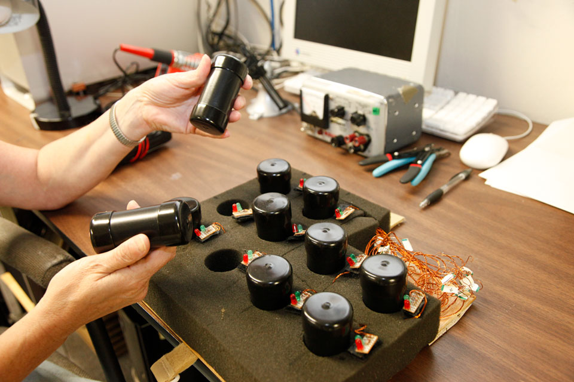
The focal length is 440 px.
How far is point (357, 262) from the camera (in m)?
0.657
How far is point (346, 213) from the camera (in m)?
0.768
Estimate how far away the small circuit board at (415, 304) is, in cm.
58.0
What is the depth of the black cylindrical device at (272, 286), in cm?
58.4
